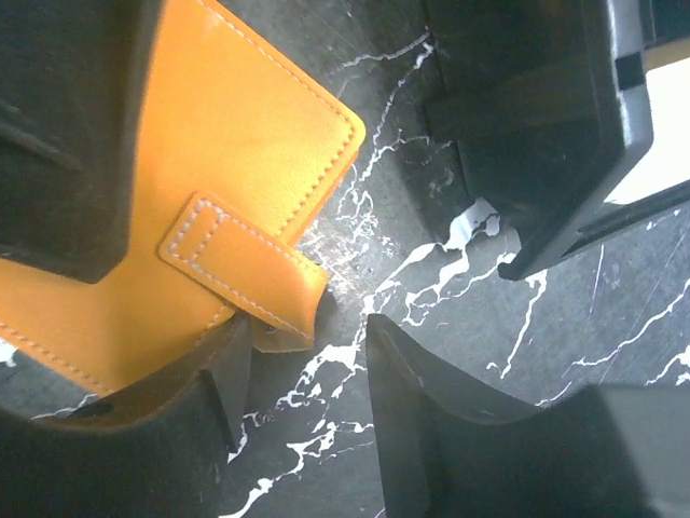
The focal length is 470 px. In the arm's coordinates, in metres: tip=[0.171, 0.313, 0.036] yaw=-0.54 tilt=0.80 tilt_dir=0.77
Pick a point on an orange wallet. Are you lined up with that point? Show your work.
Orange wallet: pixel (250, 137)
Where the gripper would land if it went straight down: (307, 323)
Gap right in the picture ≈ -0.019 m
Gap up in the picture ≈ 0.055 m
Picture right, in the arm's axes = (cos(yaw), sin(yaw)) = (cos(-0.54), sin(-0.54)) = (0.858, -0.514)
Picture up, in the arm's axes = (-sin(yaw), cos(yaw)) = (0.514, 0.858)
Move = gap right × picture right + gap up × picture up = -0.019 × (0.858, -0.514) + 0.055 × (0.514, 0.858) = (0.012, 0.057) m
Target = tip + move = (0.171, 0.313) + (0.012, 0.057) = (0.183, 0.370) m
Distance to move = √(0.012² + 0.057²) = 0.058 m
Lined up (within 0.02 m)? 0.058 ≥ 0.02, so no
